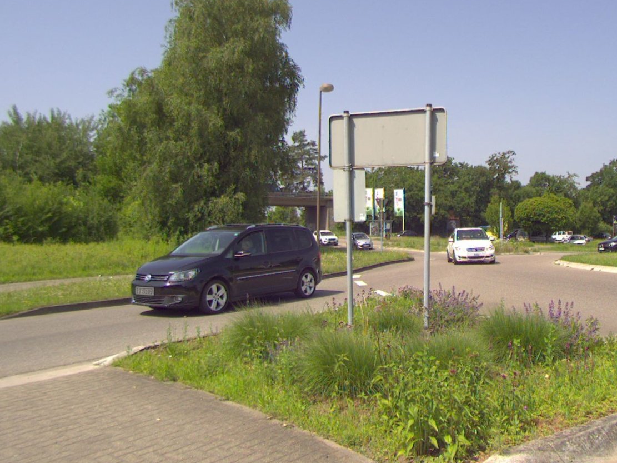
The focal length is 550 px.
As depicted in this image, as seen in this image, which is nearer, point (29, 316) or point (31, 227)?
point (29, 316)

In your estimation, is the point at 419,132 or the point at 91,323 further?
the point at 91,323

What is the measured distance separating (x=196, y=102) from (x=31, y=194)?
380 inches

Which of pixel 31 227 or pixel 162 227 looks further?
pixel 162 227

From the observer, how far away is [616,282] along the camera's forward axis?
11807 mm

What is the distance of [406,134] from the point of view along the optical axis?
298 inches

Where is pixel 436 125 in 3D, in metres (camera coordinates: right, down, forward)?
(1.78, -1.41, 7.40)

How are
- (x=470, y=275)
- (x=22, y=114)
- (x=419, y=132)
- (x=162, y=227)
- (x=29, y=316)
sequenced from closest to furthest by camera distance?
(x=419, y=132)
(x=29, y=316)
(x=470, y=275)
(x=162, y=227)
(x=22, y=114)

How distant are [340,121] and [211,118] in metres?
24.8

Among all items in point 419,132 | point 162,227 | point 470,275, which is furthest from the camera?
point 162,227

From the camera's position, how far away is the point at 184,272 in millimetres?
10705

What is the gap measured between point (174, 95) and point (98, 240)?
955 centimetres

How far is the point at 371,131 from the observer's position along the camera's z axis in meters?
7.78

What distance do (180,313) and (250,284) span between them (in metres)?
1.54

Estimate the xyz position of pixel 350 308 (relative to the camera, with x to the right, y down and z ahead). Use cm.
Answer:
(71, 121, 903)

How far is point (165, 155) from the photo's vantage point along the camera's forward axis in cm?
3125

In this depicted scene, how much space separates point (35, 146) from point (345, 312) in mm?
70536

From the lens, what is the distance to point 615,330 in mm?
7119

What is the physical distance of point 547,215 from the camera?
53064 mm

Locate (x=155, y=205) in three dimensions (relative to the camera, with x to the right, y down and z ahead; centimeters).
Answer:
(-832, -137, 3158)

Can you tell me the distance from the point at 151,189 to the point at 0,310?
2156 centimetres

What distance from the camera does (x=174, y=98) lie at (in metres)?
31.7

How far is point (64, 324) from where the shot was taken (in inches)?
368
